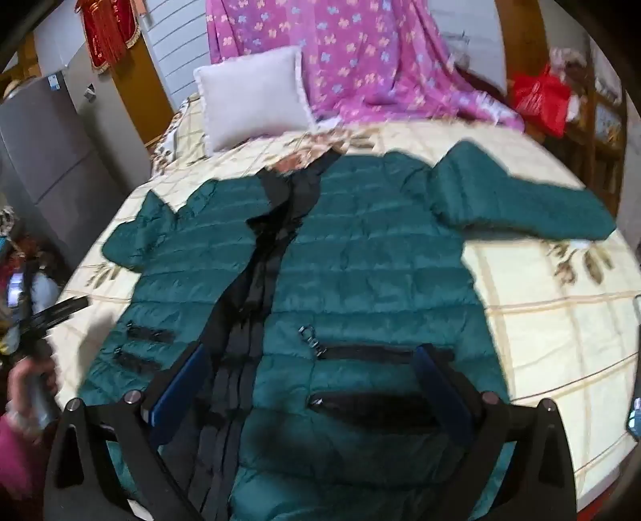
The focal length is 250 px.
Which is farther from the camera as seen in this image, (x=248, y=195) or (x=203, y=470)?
(x=248, y=195)

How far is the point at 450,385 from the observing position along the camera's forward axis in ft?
0.23

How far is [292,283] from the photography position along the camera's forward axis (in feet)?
0.78

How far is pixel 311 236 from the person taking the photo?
0.28 metres

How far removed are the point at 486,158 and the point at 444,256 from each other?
19.0cm

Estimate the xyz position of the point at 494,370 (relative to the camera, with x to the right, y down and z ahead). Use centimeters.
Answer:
(14.1, 7.4, 13.6)

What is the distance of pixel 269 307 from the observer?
0.23m

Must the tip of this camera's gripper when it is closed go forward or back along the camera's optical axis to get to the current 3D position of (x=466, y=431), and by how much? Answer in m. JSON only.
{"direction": "back", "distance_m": 0.074}

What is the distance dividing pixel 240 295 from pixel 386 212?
192 mm

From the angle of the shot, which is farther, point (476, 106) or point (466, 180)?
point (476, 106)

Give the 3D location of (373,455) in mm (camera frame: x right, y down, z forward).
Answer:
(42, 118, 123)

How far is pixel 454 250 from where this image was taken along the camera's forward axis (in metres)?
0.22

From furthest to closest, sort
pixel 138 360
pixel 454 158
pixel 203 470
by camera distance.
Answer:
1. pixel 454 158
2. pixel 138 360
3. pixel 203 470

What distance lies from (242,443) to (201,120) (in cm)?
111.2

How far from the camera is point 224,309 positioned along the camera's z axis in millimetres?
227

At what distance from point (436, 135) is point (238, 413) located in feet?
2.17

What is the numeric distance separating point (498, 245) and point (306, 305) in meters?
0.25

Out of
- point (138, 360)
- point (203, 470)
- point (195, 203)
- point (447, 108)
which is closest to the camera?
point (203, 470)

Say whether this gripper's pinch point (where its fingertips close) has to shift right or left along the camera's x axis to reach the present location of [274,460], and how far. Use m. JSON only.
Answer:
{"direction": "left", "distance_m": 0.025}

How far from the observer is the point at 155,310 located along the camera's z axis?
0.869 feet

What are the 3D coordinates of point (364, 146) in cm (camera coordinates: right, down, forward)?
(12.4, -29.0, 49.3)

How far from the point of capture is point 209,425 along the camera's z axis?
159 mm

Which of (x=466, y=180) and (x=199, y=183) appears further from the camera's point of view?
(x=199, y=183)

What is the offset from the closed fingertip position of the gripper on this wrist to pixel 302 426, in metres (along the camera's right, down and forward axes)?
(-0.006, 0.070, 0.019)

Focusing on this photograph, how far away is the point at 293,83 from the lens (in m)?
0.68

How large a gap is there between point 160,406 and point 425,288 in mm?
205

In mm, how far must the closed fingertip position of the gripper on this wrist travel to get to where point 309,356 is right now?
66
